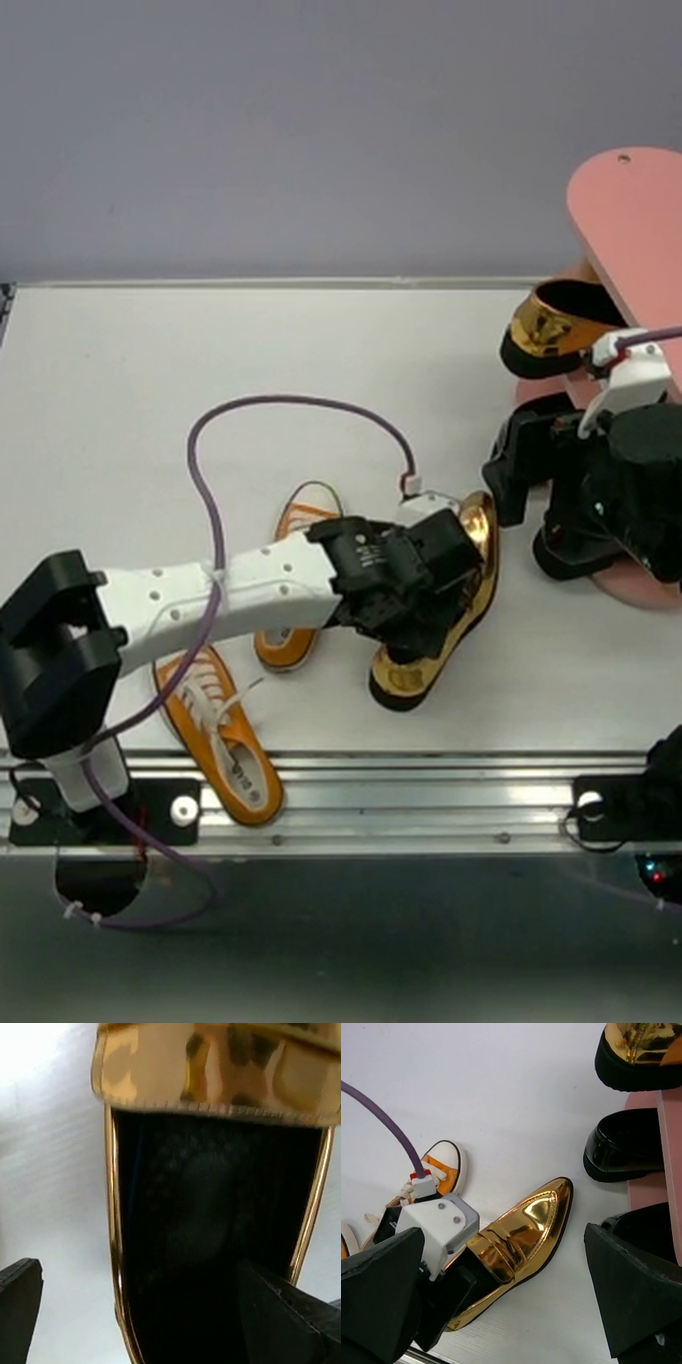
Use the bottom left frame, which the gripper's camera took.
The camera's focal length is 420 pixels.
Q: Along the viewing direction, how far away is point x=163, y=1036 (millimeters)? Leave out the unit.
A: 114
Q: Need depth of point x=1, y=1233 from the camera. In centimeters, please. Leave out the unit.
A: 22.4
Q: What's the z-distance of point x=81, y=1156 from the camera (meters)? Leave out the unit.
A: 0.213
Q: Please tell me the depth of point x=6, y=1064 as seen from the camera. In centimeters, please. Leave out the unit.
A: 19.4
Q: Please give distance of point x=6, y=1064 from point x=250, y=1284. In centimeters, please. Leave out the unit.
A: 14.8
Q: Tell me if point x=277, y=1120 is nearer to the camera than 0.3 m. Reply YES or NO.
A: YES.
